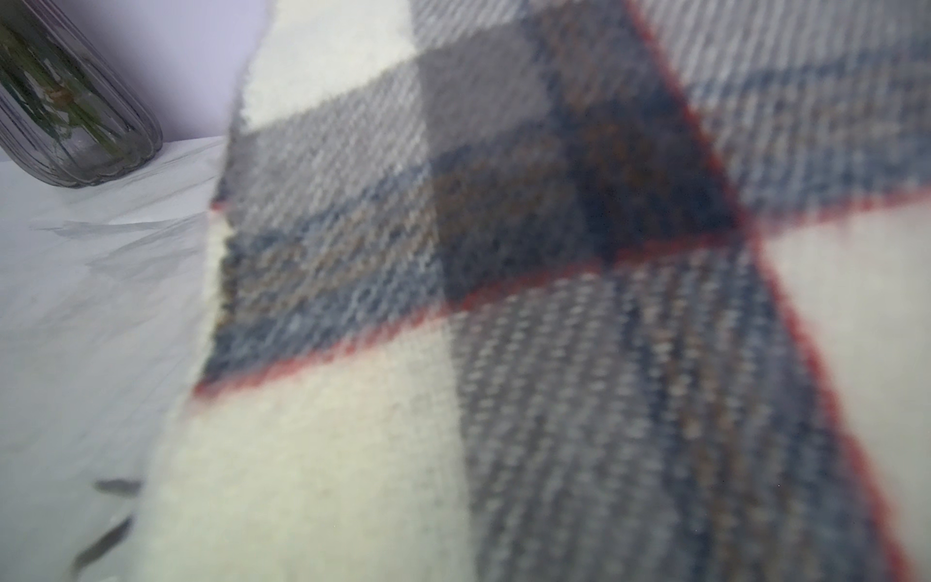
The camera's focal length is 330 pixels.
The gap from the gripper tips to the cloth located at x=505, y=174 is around 78 mm.
